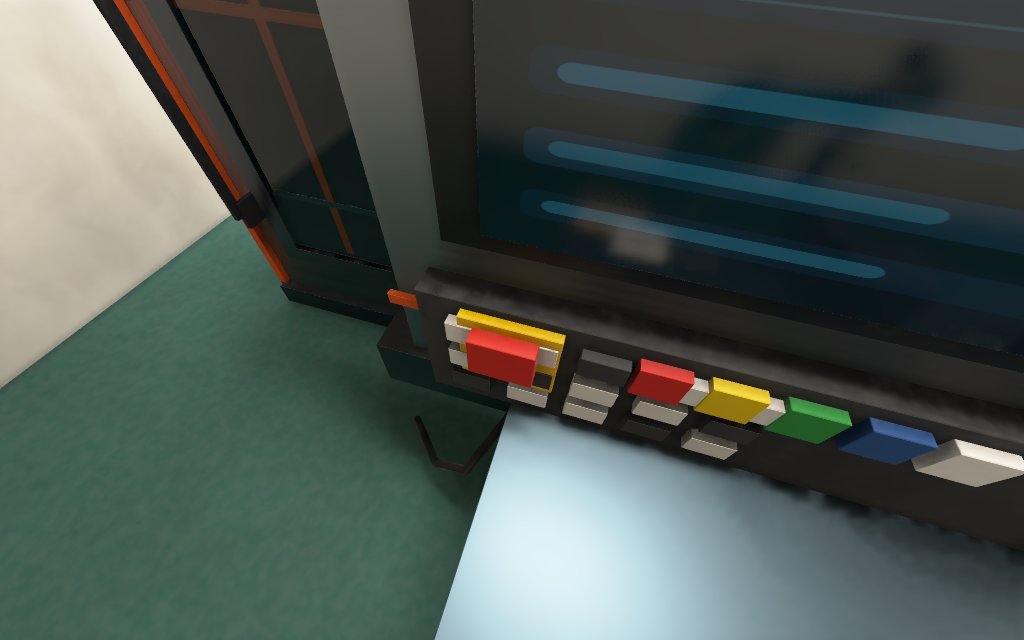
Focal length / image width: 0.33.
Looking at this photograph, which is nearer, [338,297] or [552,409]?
[552,409]

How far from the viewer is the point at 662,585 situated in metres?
0.691

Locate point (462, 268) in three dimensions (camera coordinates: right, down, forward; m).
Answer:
(-0.097, -0.101, 0.722)

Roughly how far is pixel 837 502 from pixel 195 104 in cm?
224.4

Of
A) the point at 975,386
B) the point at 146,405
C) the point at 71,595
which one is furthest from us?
the point at 146,405

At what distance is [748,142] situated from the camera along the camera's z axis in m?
0.360

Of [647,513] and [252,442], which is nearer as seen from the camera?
[647,513]

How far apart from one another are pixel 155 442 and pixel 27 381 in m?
0.798

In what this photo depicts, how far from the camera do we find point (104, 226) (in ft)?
6.289

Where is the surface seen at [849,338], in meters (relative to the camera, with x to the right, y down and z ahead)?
(0.539, 0.030, 0.587)

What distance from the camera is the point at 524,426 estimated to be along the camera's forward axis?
87.5 cm

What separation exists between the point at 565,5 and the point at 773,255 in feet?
1.156

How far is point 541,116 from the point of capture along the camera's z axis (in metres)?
0.397

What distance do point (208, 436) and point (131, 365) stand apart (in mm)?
645

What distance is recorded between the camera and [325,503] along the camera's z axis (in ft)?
4.775

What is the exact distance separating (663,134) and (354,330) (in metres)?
1.918

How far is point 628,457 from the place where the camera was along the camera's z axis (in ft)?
2.754

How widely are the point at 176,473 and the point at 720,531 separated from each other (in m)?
1.957

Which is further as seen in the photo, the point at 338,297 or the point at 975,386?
the point at 338,297

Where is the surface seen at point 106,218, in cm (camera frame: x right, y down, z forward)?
(-211.5, -53.0, 191.7)

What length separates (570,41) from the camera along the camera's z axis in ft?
1.117

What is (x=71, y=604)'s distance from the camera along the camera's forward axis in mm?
1232

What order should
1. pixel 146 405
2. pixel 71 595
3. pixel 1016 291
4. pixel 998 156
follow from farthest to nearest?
pixel 146 405, pixel 71 595, pixel 1016 291, pixel 998 156
